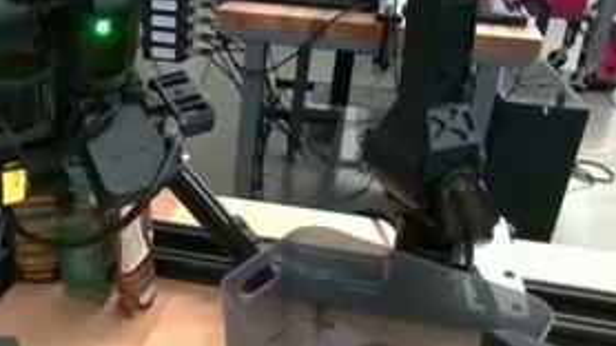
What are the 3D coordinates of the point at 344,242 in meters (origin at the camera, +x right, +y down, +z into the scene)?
(0.028, 0.058, 0.610)

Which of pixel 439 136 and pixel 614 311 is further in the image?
pixel 614 311

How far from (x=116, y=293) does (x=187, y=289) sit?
64 millimetres

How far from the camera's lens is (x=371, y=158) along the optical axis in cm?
60.5

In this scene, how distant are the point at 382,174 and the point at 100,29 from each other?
26.9 centimetres

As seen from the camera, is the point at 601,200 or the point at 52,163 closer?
the point at 52,163

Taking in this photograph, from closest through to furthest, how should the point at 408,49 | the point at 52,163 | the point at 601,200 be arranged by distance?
1. the point at 52,163
2. the point at 408,49
3. the point at 601,200

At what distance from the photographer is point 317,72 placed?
346.1cm

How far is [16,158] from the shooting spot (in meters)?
0.460

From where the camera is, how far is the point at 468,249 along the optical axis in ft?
1.943

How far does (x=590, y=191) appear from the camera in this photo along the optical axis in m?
3.113

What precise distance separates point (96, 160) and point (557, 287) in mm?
438

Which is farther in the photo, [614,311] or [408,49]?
[614,311]

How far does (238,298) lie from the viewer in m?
0.491

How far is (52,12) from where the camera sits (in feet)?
1.379

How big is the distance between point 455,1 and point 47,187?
0.311 metres

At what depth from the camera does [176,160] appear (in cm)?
48.7

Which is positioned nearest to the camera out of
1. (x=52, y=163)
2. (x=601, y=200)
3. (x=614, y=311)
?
(x=52, y=163)

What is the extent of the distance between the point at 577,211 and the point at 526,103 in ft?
2.687

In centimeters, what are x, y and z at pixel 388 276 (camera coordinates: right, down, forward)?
(6.3, 8.4, 59.7)

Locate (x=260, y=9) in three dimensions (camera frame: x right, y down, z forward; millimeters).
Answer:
(-120, -379, 1737)

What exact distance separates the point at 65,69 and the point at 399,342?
329 mm

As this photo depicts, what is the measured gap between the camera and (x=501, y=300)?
0.536 metres
